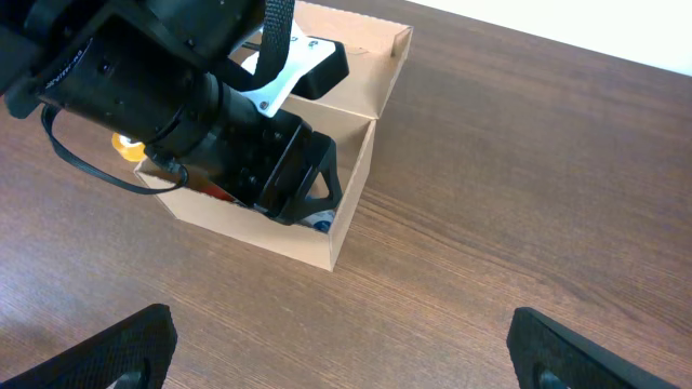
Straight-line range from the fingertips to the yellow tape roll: 42 centimeters.
